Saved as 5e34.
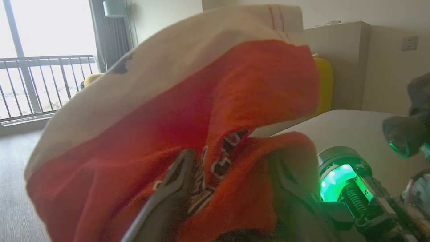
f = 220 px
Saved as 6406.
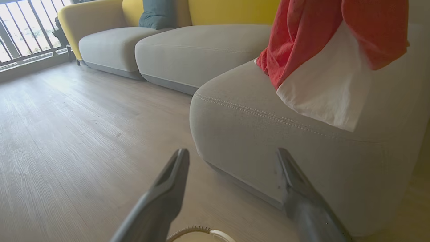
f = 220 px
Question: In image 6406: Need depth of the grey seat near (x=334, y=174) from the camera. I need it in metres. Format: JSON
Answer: {"value_m": 0.38}

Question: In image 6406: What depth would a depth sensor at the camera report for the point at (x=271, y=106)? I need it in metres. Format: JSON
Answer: {"value_m": 0.48}

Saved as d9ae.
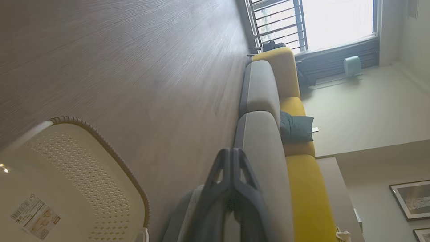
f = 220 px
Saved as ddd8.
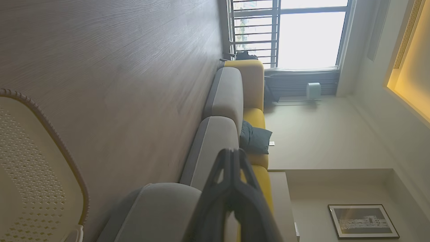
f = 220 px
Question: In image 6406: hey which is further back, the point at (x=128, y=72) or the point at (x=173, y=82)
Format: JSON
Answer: {"value": "point at (x=128, y=72)"}

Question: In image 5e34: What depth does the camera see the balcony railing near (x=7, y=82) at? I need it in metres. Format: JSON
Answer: {"value_m": 2.88}

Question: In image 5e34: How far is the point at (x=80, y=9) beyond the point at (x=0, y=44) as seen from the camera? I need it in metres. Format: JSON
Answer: {"value_m": 0.45}

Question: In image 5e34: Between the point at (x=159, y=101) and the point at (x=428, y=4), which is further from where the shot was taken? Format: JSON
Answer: {"value": "point at (x=428, y=4)"}

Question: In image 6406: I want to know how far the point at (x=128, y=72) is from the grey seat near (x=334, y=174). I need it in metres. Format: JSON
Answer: {"value_m": 1.80}

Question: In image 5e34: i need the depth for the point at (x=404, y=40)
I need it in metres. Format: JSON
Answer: {"value_m": 1.34}

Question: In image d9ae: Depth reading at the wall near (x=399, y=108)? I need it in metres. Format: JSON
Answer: {"value_m": 2.42}

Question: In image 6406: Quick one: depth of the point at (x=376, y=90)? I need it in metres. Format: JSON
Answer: {"value_m": 0.43}

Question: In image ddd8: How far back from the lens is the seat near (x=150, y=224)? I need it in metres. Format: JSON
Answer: {"value_m": 0.64}

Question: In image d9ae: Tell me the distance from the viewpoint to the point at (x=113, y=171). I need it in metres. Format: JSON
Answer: {"value_m": 0.48}

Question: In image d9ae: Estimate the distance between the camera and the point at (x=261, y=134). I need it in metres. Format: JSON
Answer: {"value_m": 1.59}

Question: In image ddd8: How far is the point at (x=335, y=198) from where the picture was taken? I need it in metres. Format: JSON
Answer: {"value_m": 2.36}

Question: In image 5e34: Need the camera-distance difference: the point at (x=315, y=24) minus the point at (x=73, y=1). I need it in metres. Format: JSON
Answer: {"value_m": -1.41}

